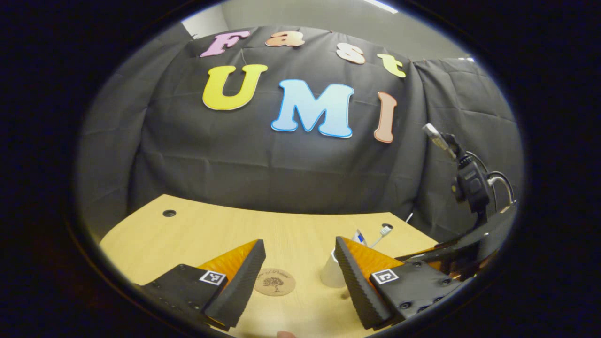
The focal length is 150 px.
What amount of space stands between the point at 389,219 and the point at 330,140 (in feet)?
1.935

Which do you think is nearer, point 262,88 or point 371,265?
point 371,265

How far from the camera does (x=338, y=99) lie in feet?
2.355

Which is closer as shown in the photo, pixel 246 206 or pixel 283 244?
pixel 283 244

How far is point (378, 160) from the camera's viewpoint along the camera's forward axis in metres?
0.780

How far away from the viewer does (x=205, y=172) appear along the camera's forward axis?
0.686m

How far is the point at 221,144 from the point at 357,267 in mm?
784

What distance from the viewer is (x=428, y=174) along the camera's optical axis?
742mm

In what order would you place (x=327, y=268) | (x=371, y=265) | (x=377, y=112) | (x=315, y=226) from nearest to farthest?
(x=371, y=265) → (x=327, y=268) → (x=315, y=226) → (x=377, y=112)

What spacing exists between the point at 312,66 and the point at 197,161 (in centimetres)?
89.0

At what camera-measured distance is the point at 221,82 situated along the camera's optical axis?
2.073 ft

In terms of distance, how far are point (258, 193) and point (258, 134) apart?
0.342m

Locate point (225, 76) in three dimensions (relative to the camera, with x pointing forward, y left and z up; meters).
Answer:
(0.627, 0.441, 0.647)

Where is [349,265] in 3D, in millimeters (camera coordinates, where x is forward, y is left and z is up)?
(85, -36, -77)

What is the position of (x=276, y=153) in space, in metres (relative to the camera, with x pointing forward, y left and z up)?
(0.726, 0.115, 0.108)

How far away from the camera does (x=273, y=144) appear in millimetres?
719

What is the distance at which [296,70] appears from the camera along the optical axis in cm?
67.1

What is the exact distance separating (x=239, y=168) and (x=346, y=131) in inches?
23.63

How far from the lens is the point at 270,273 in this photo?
286 mm

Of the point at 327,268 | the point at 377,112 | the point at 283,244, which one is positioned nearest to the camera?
the point at 327,268

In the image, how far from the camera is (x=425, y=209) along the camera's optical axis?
718 millimetres

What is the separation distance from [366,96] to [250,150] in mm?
753

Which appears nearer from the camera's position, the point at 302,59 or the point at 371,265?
the point at 371,265
